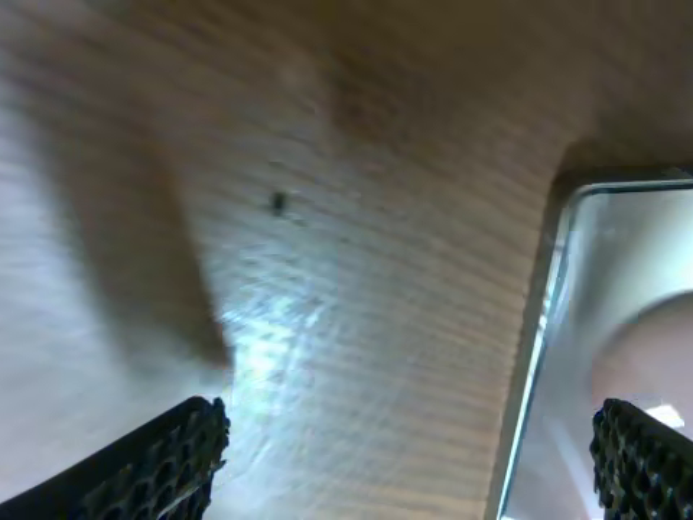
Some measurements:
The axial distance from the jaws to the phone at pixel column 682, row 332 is 3.0 centimeters.
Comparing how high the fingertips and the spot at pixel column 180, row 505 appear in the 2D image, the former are higher.
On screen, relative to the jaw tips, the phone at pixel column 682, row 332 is higher.
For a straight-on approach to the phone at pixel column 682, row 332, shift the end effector 7.1 centimeters to the right and 0.2 centimeters up.
